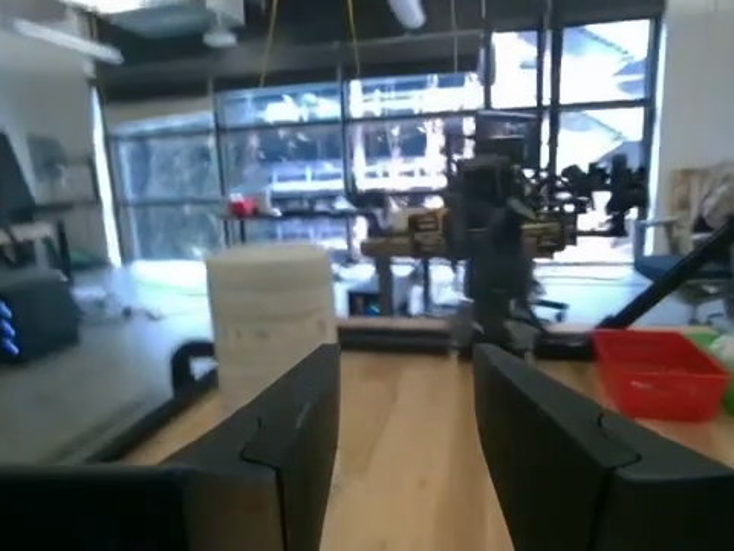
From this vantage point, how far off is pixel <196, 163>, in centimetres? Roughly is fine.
approx. 496 cm
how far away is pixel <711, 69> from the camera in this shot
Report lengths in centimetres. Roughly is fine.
approx. 362 cm
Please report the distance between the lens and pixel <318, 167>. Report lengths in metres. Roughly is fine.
approx. 4.66 m
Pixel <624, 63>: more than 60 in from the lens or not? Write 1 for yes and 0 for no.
1
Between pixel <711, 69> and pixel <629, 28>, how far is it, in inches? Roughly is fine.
approx. 27 in
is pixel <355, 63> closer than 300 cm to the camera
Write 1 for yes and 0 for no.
0
